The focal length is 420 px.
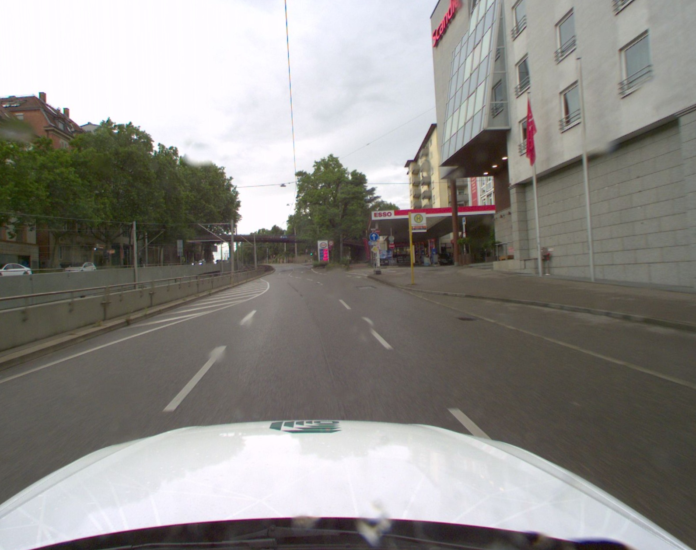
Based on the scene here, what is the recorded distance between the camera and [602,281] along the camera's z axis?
49.6 feet

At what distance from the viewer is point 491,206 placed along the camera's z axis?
1907 inches

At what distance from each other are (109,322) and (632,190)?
1678cm

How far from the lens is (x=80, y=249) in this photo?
55.5m

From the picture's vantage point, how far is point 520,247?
22.0 m

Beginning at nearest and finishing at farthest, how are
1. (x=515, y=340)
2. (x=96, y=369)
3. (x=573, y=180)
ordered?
(x=96, y=369), (x=515, y=340), (x=573, y=180)

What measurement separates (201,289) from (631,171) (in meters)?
18.3

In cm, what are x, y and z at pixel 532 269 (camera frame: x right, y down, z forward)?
(844, -30, 2104)

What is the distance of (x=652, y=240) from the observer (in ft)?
48.6

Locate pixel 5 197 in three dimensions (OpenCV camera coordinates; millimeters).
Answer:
(-26898, -5907, 29985)

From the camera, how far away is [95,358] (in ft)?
21.4

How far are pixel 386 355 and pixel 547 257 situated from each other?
16.1 m

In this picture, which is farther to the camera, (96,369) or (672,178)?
(672,178)

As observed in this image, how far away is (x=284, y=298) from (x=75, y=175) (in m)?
33.6

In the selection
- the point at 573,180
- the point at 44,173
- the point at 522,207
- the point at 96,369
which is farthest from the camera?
the point at 44,173

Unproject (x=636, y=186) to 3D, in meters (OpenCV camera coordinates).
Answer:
(9.44, -2.94, 15.29)

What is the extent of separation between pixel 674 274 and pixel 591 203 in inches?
171

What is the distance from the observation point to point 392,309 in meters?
13.0

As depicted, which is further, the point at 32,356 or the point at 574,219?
the point at 574,219

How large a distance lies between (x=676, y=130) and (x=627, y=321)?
25.5 feet

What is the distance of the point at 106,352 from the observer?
704 centimetres

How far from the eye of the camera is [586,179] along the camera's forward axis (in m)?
15.8

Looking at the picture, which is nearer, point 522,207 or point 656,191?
point 656,191
